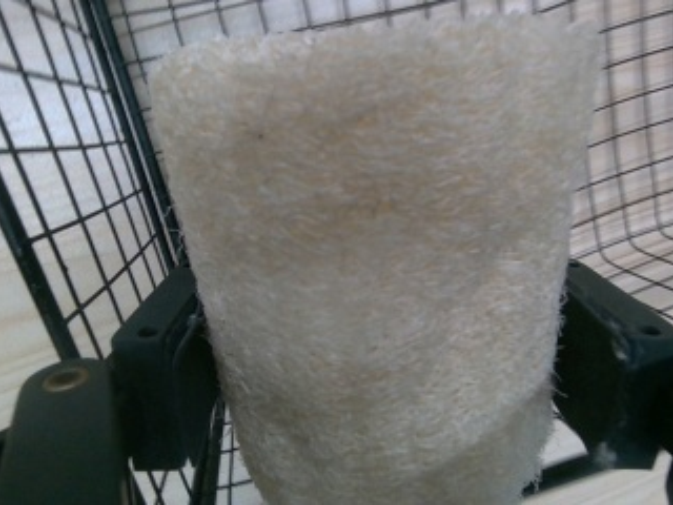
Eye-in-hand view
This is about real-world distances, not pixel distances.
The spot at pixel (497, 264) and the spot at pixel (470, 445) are 0.03 m apart.
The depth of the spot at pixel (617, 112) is 0.17 m.
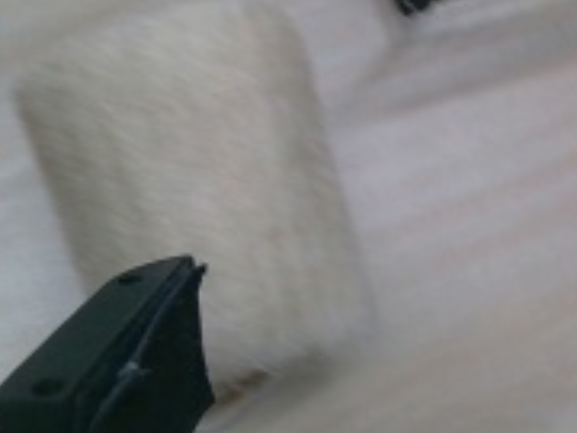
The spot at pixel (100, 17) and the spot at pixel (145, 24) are 0.08 m apart.
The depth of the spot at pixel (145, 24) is 0.14 m.
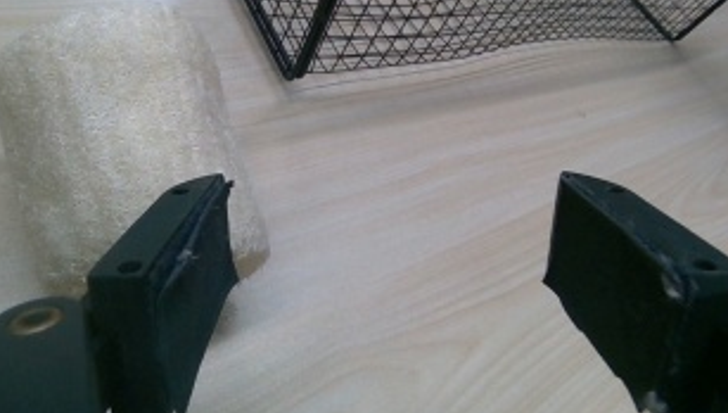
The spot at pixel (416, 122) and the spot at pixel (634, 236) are 0.19 m apart.
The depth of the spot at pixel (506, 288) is 0.23 m.
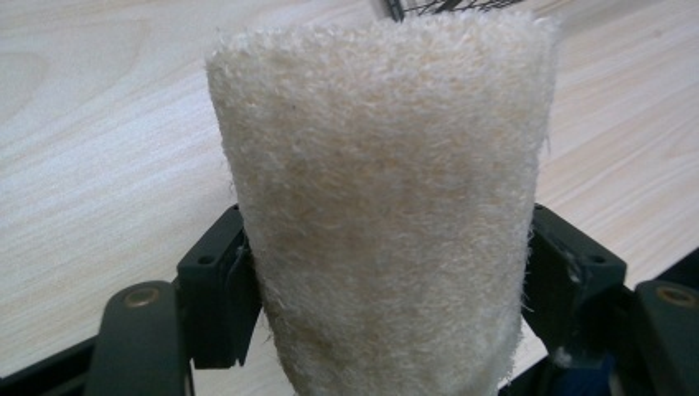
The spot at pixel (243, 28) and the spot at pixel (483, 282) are 0.16 m apart.
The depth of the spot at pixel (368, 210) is 0.06 m.
